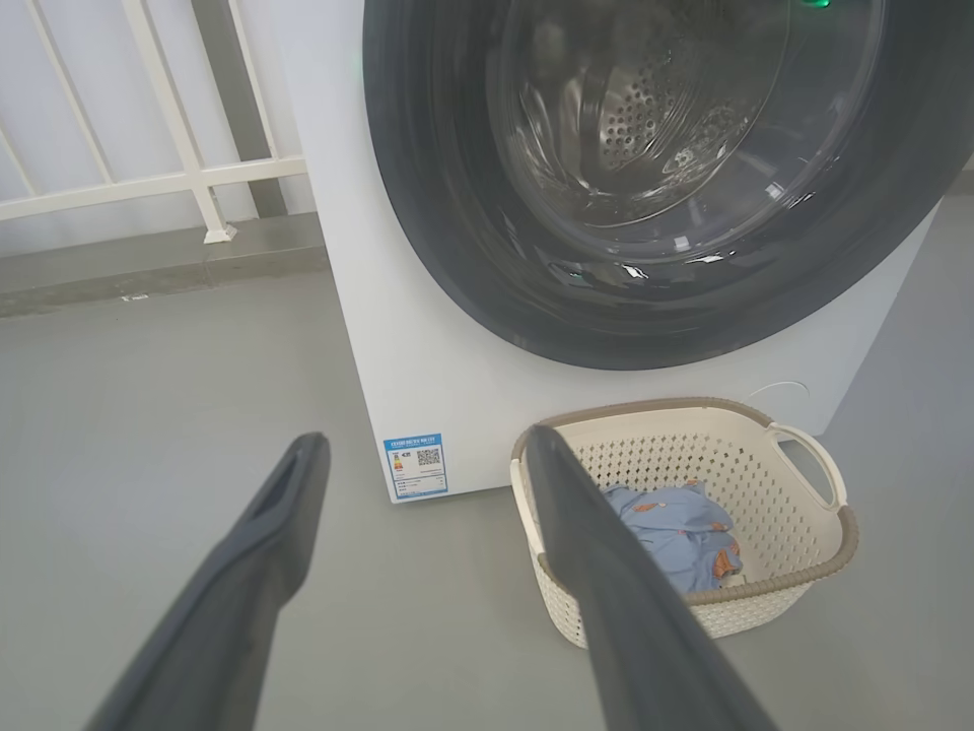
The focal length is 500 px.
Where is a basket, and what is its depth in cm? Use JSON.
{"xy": [647, 445], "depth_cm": 59.1}
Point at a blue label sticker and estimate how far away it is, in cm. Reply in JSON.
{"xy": [417, 465], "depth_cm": 58.7}
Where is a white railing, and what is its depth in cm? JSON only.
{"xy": [196, 179], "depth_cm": 111.1}
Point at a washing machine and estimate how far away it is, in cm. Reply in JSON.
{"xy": [593, 267], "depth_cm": 45.0}
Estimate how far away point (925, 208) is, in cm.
40.7
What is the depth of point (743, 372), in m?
0.568
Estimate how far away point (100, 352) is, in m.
1.047
